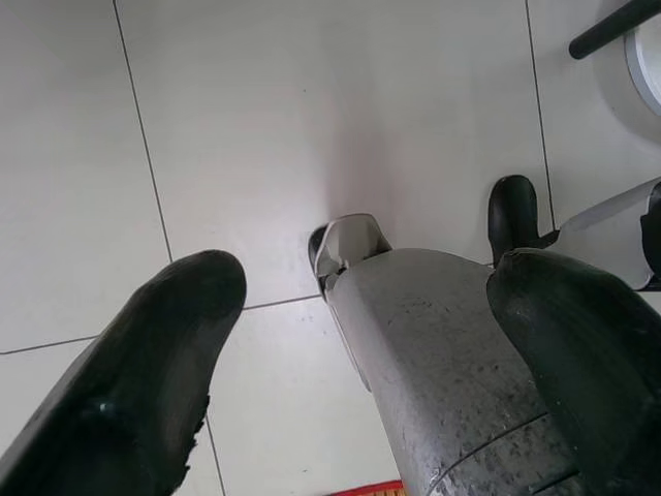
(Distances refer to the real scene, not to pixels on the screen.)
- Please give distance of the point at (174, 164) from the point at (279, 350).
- About 31.2 cm.
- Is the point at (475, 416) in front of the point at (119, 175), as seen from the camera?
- Yes.
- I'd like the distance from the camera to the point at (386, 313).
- About 15.2 cm.
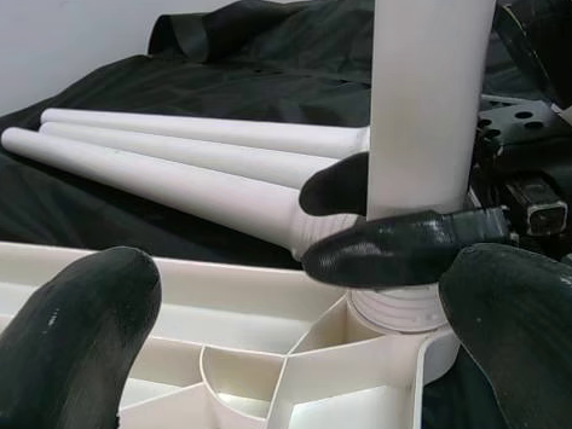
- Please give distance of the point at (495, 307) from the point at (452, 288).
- About 1.4 cm.
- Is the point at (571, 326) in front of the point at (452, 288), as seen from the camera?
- Yes.
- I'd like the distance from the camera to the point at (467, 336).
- About 9.6 cm.
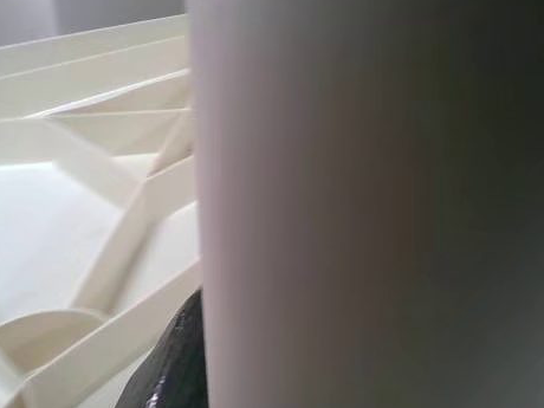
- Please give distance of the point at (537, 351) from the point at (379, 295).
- About 2.0 cm.
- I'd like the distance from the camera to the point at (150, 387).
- About 6.4 cm.
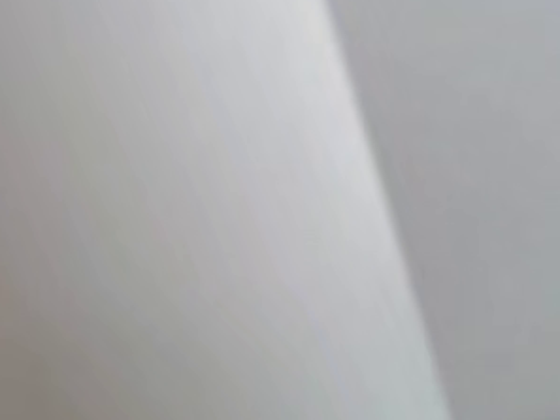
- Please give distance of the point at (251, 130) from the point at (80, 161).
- About 1.5 cm.
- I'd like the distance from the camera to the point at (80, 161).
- About 6.0 cm.
